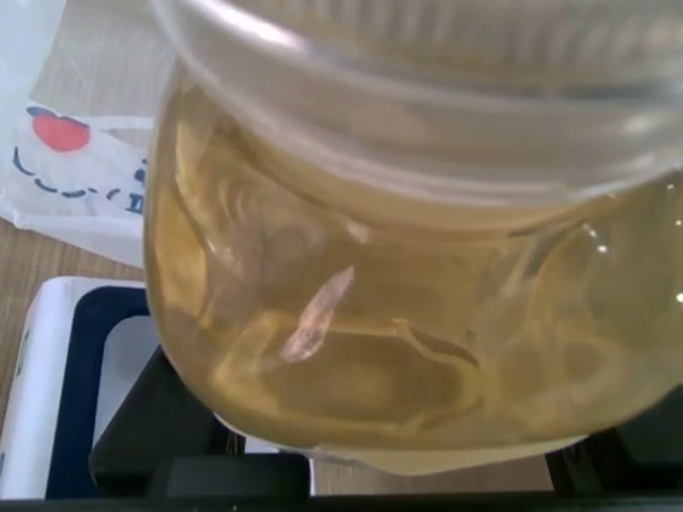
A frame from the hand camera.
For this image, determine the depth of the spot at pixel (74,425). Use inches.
6.2
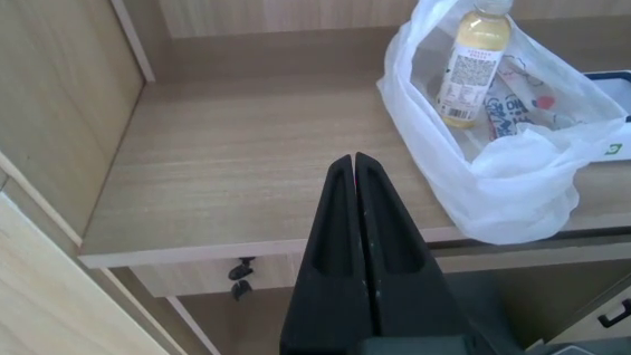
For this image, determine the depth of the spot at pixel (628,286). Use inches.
25.5
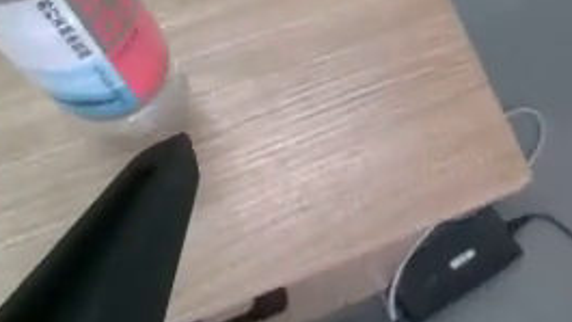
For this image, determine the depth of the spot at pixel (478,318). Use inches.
42.8
